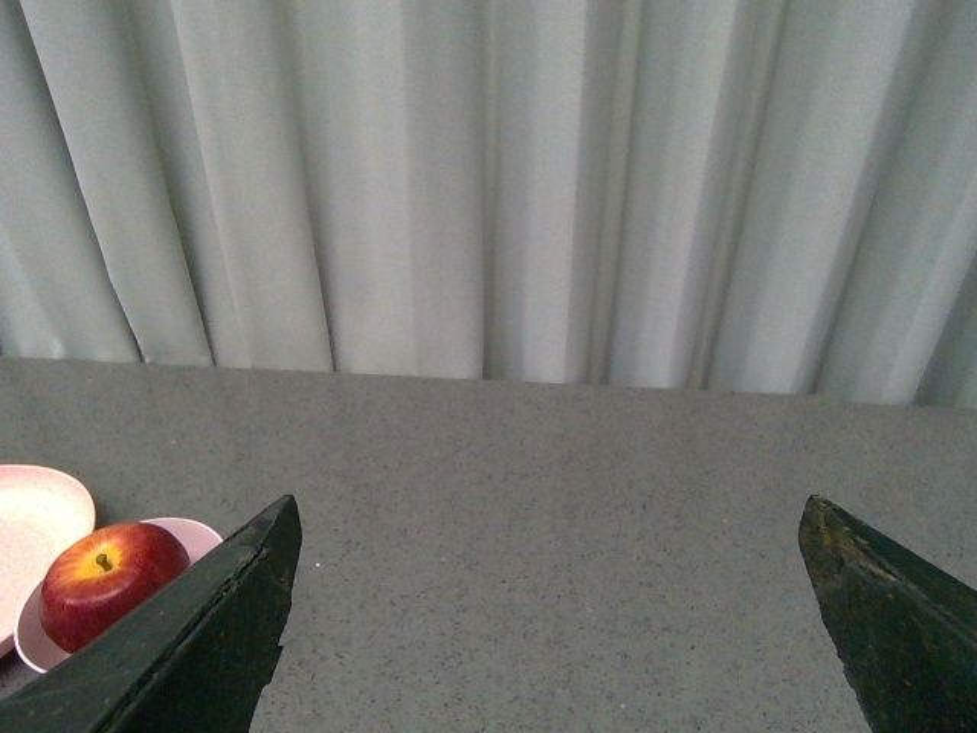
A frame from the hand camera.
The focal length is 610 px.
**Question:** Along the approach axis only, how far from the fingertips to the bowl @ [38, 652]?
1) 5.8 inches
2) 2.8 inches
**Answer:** 1)

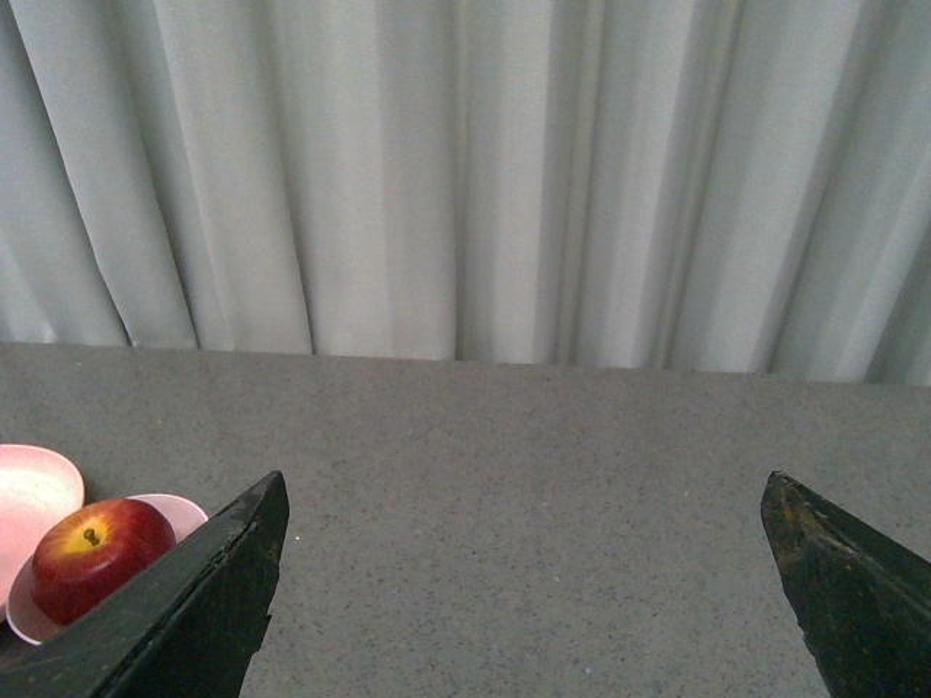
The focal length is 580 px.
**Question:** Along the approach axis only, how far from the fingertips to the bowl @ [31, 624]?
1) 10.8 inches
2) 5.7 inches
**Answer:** 2)

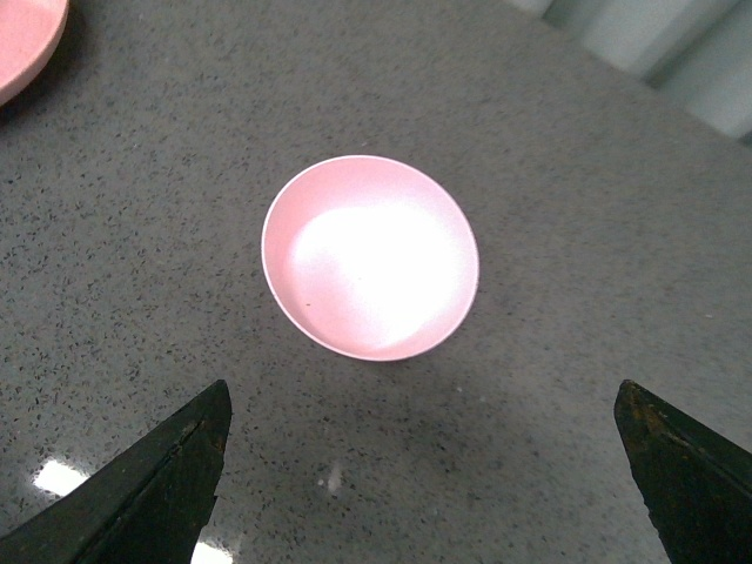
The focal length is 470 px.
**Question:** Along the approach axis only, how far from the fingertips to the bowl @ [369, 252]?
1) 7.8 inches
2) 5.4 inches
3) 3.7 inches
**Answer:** 1)

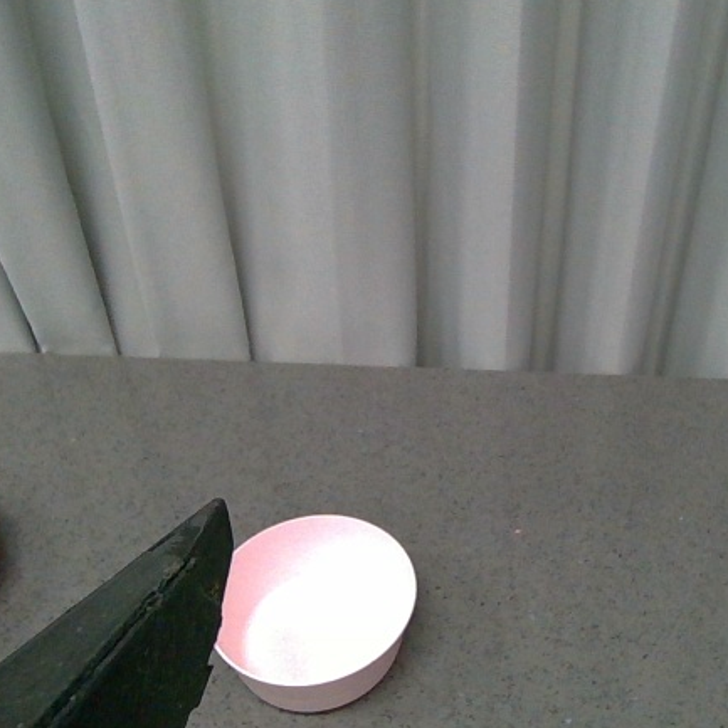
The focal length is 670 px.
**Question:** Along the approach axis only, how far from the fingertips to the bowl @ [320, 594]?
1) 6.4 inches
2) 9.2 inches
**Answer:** 2)

